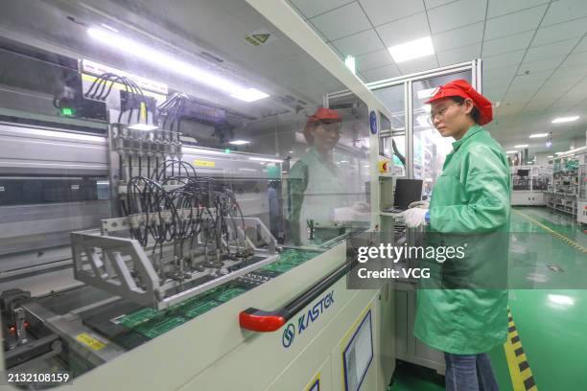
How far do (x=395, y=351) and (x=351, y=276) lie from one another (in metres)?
1.11

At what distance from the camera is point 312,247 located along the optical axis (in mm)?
1246

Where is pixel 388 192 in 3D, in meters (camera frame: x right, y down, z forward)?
(0.67, -0.02, 1.90)

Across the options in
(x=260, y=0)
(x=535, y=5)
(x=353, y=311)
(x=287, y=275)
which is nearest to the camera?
(x=260, y=0)

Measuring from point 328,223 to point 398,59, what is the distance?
3.68 m

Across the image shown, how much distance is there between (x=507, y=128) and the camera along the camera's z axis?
10.0m

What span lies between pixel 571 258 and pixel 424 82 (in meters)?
4.08

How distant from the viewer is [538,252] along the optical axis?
14.7ft

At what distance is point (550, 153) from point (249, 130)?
22949 millimetres

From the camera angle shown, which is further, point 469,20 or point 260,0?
point 469,20

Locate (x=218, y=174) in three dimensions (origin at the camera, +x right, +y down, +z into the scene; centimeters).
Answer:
(-32, -9, 113)

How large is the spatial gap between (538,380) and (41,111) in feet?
9.96

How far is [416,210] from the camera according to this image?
144 cm

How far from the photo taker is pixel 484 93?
612 cm

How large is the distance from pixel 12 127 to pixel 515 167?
538 inches

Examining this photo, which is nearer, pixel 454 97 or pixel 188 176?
pixel 188 176

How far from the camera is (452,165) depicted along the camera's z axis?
1366 millimetres

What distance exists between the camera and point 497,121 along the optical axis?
8766 mm

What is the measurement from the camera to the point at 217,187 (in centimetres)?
106

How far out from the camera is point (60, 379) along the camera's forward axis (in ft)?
1.26

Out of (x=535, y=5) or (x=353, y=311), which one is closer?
(x=353, y=311)

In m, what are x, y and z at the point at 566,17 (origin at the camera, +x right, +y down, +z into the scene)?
(3.29, -2.14, 3.26)

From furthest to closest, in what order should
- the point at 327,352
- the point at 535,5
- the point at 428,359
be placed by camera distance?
the point at 535,5 > the point at 428,359 > the point at 327,352
